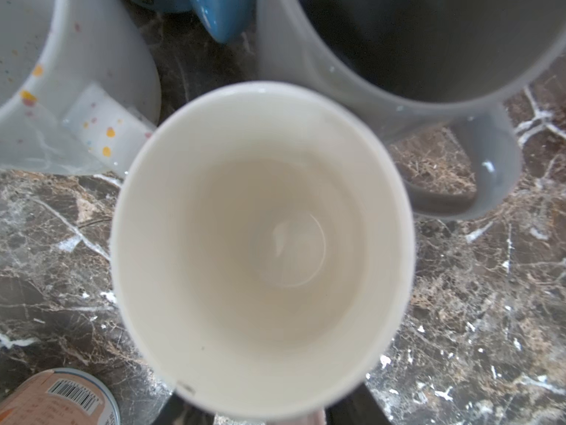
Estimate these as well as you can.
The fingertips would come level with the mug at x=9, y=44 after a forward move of 10 centimeters.
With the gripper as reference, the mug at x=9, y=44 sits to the left.
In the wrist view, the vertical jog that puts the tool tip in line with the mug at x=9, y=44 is 11 centimeters up.
